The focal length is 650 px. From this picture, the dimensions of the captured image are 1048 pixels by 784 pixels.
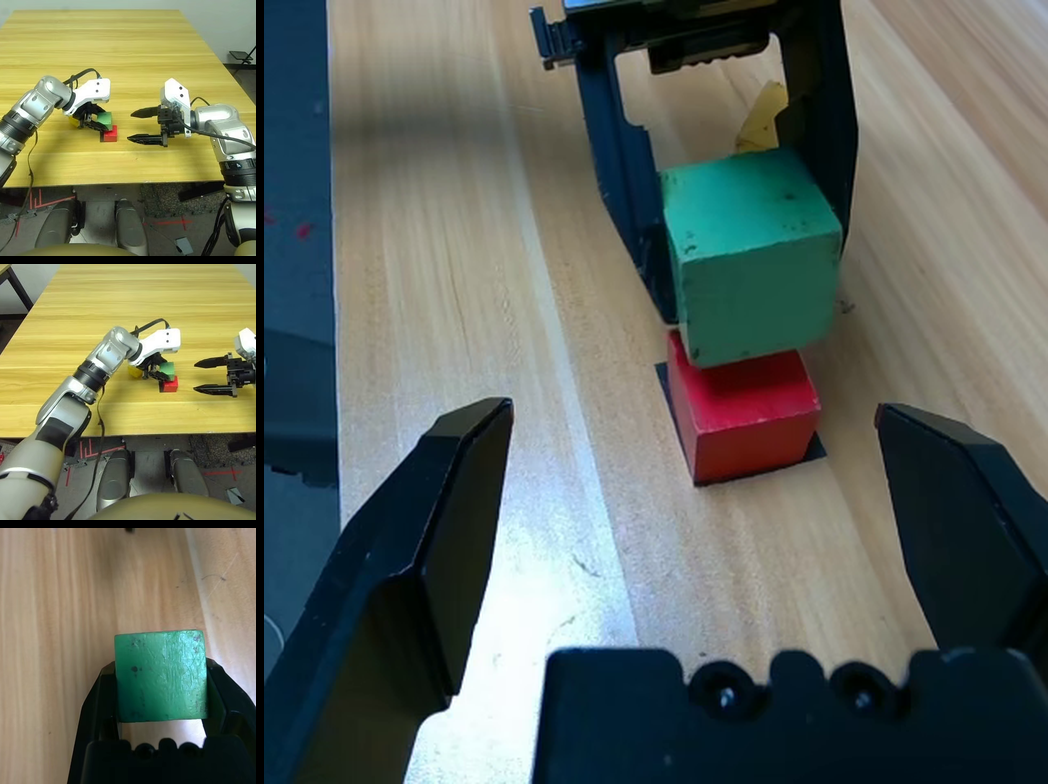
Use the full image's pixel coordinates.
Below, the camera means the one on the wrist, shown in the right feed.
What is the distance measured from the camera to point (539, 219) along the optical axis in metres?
0.292

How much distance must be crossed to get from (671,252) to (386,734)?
0.405 ft

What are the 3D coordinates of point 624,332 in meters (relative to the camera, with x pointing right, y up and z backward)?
(-0.013, 0.024, -0.259)

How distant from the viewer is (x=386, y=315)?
0.266m

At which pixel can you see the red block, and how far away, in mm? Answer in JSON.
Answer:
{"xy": [745, 409], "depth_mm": 196}

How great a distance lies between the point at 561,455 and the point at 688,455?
0.047 meters

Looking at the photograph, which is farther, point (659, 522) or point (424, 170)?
point (424, 170)

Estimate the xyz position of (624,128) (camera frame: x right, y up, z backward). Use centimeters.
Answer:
(-0.8, 6.7, -16.2)

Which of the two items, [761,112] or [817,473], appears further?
[761,112]

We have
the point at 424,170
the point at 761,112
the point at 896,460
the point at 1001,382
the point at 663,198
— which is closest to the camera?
the point at 896,460

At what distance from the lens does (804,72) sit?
17.6 cm

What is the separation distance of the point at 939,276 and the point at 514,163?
0.660 feet

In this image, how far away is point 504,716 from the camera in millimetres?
189

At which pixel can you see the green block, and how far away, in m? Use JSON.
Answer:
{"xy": [754, 252], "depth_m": 0.155}

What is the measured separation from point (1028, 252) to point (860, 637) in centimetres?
18.2

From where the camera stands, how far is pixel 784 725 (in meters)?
0.057

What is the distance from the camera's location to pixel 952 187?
296mm

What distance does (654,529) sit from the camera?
21.7 centimetres

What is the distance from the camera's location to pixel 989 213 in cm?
28.7
